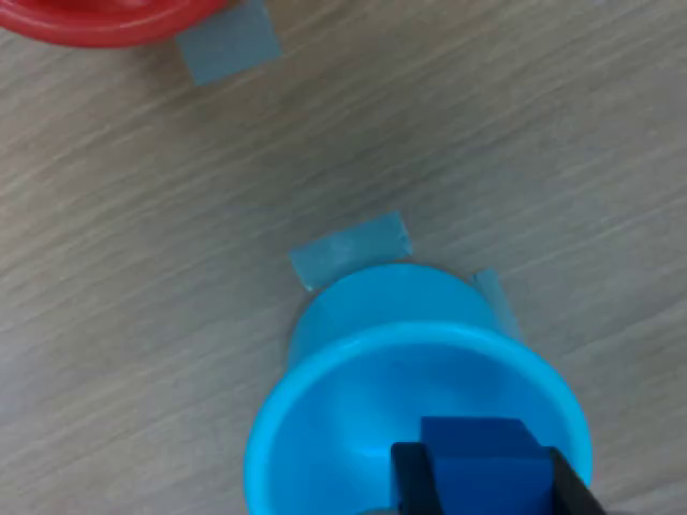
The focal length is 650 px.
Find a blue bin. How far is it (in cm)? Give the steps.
Location: (363, 329)
Edges: (264, 404), (547, 365)
Span in pixels = √((547 − 264)² + (404 − 365)²) = 286 px
Real span ≈ 7.7 cm
Distance from the camera = focal length × real span ÷ span in pixels = 650 × 7.7 ÷ 286 = 17.5 cm
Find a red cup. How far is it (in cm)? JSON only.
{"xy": [105, 24], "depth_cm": 14.8}
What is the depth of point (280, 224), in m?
0.24
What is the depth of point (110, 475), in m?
0.28
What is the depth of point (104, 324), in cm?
25.3
